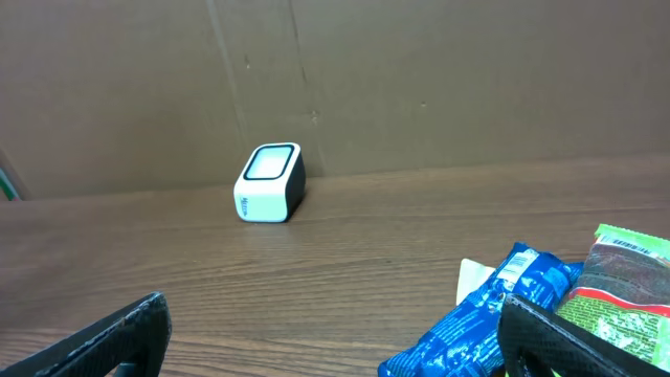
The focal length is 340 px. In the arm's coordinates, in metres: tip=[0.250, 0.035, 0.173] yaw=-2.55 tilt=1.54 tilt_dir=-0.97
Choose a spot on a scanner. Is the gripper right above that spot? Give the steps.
Scanner: pixel (270, 184)
Going straight down, the gripper lands: below the picture
Offset right in the picture ~ -0.119 m
Offset up in the picture ~ 0.393 m
Picture right, in the arm's axes = (cos(yaw), sin(yaw)) = (cos(-2.55), sin(-2.55)) = (-0.830, -0.558)
Picture up, in the arm's axes = (-sin(yaw), cos(yaw)) = (0.558, -0.830)
Move = offset right * picture right + offset up * picture up = -0.119 * (-0.830, -0.558) + 0.393 * (0.558, -0.830) = (0.318, -0.260) m
Target = tip + move = (0.250, 0.035) + (0.318, -0.260) = (0.568, -0.225) m
Distance to move = sqrt(0.318**2 + (-0.260)**2) = 0.411 m
Lined up (within 0.02 m)? 0.411 >= 0.02, so no
